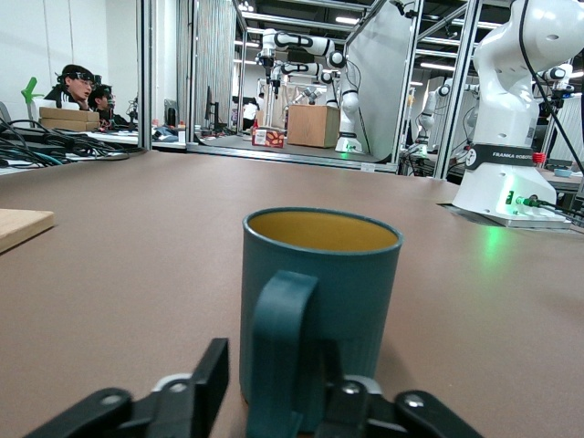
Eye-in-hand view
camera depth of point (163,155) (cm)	130.0
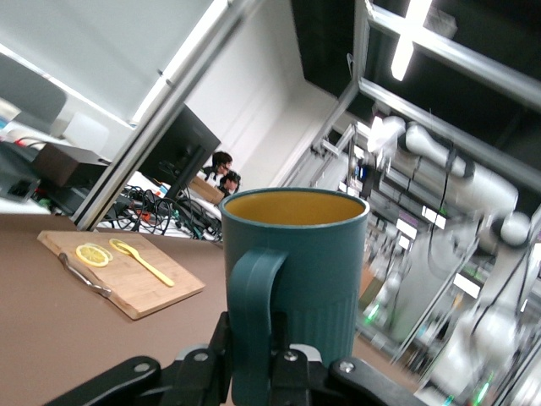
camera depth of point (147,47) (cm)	288.6
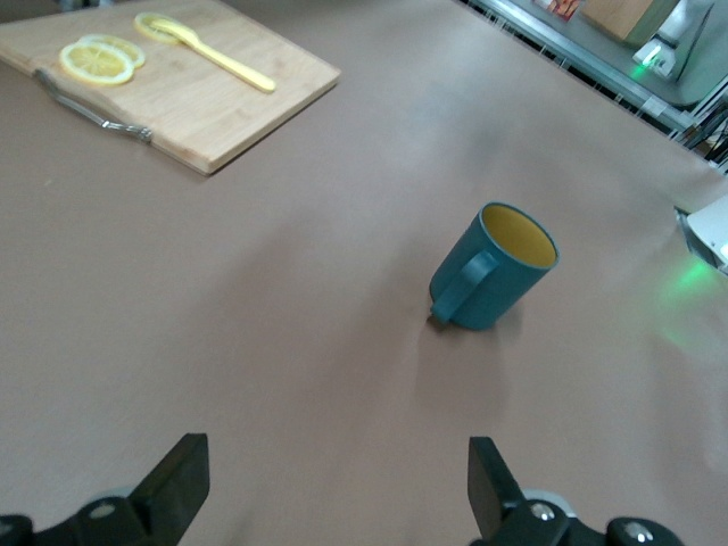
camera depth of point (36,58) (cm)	40.4
